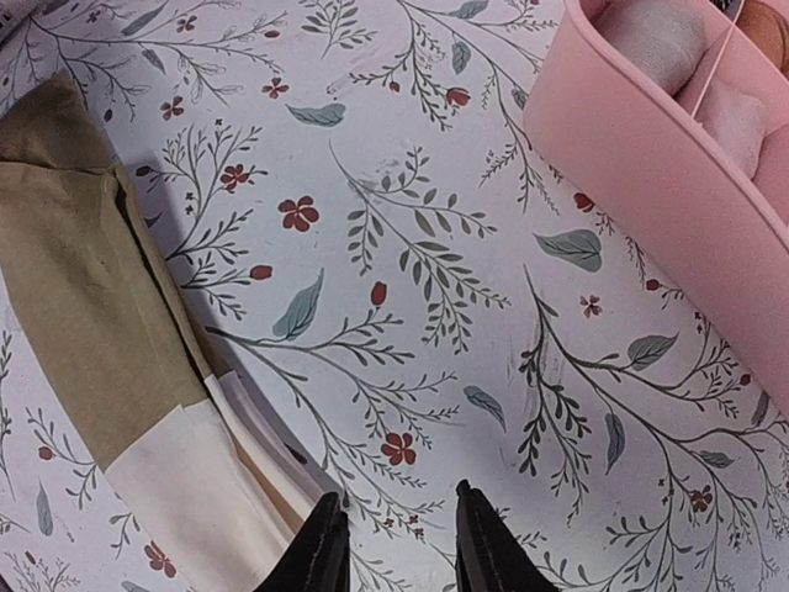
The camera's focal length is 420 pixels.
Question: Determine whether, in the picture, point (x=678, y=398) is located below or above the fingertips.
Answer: In the picture, point (x=678, y=398) is above the fingertips.

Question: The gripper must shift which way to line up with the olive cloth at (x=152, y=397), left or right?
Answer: For alignment with the olive cloth at (x=152, y=397), the direction of travel is left.

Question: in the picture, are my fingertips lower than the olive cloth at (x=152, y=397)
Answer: Yes.

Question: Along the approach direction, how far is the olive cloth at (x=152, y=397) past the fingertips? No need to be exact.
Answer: Looking down the gripper's axis, the fingertips are behind the olive cloth at (x=152, y=397) by 6 centimeters.

